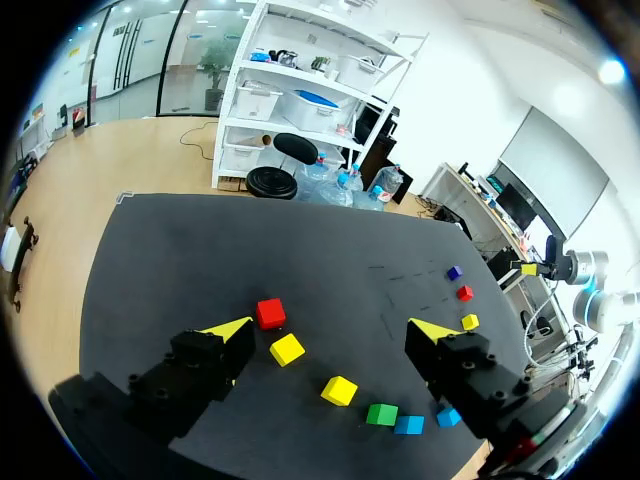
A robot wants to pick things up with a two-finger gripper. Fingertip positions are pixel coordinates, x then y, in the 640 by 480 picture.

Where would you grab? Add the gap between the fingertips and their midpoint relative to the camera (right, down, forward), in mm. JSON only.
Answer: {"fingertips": [[267, 363], [300, 341]], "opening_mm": 55, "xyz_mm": [-57, 138, 240]}

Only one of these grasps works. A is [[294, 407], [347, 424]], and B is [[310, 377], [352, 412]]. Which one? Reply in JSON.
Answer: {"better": "B", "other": "misses"}

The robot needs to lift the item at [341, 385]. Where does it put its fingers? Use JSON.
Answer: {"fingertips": [[312, 382], [355, 401]]}

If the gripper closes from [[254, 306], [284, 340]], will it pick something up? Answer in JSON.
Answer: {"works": false, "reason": "blocked"}

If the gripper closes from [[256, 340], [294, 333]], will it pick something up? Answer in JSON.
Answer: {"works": false, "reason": "slips"}

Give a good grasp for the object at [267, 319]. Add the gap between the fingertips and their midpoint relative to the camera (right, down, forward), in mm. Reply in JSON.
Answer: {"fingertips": [[250, 321], [286, 313]], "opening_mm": 53, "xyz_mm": [-82, 98, 264]}

